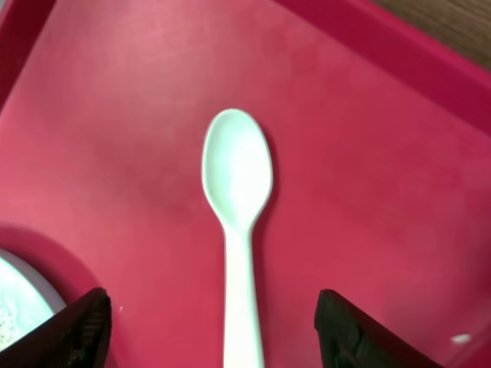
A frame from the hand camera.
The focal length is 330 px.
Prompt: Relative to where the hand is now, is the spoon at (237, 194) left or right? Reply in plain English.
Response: To reach the spoon at (237, 194), the hand has to go right.

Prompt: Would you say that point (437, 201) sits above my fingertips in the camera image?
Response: Yes.

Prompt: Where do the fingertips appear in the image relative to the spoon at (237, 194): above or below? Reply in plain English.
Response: The fingertips appear below the spoon at (237, 194) in the image.

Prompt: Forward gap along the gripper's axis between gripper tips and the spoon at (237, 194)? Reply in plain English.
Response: Counting only the direction the gripper points, the spoon at (237, 194) is ahead of the jaw tips by 7.5 cm.

